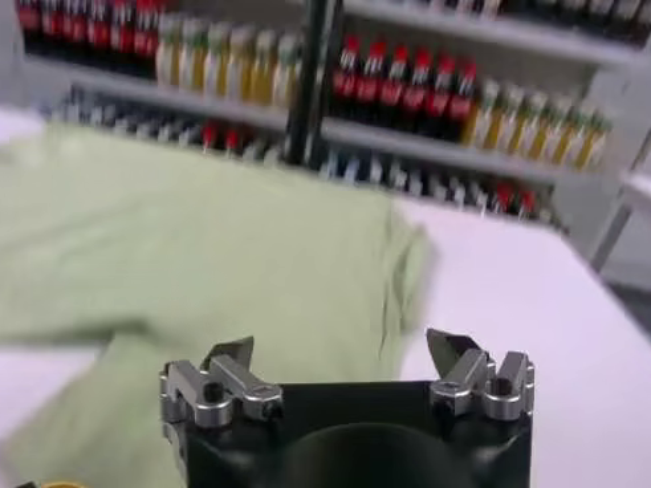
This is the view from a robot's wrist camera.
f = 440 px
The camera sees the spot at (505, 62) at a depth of 126.5cm.
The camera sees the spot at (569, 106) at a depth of 124.3cm.
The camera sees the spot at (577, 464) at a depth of 26.8cm.
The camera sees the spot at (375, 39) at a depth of 126.1cm.
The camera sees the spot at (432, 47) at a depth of 127.5cm.
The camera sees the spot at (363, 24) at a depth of 125.2cm.
